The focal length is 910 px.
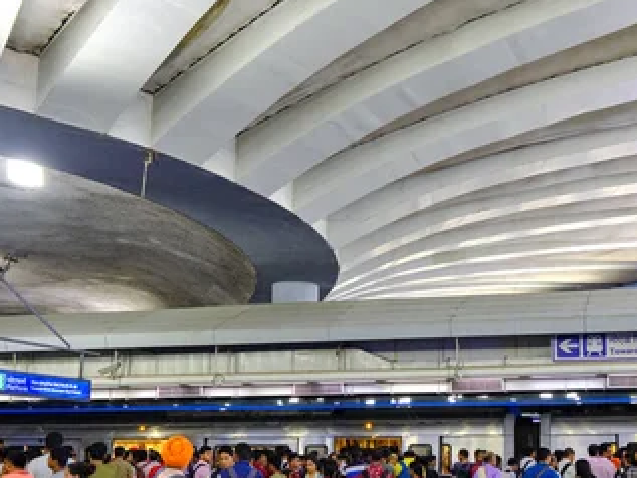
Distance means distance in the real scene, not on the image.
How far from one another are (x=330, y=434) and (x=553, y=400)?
4.68m

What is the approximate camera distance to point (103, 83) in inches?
419

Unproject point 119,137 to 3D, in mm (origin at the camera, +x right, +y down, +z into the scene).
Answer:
(-2493, -1271, 11914)

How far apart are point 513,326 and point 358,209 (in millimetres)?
3810

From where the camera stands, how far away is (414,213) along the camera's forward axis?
1986 centimetres

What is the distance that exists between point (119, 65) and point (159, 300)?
1811cm

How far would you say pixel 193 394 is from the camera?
17.7m

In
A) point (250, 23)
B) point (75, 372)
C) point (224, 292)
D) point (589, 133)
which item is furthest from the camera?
point (224, 292)

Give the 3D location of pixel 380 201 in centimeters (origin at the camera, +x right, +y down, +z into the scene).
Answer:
(121, -71, 1747)

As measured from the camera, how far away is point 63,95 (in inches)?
430

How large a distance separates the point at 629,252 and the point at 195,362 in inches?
705

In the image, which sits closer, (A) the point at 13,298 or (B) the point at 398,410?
(B) the point at 398,410

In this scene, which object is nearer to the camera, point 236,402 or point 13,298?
point 236,402

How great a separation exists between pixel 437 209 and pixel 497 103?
23.3 feet

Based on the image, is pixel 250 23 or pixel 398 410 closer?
pixel 250 23

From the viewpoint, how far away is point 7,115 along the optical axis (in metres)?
11.5

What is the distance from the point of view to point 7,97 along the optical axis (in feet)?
36.7

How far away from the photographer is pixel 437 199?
17.6 m

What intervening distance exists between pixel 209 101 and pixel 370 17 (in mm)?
2518

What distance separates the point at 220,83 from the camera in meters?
10.9

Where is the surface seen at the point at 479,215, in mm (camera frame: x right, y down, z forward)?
(3632, -528, 20278)

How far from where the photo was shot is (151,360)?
1887cm

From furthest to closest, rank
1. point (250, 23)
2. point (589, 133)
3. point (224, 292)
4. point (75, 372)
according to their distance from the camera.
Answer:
point (224, 292)
point (75, 372)
point (589, 133)
point (250, 23)
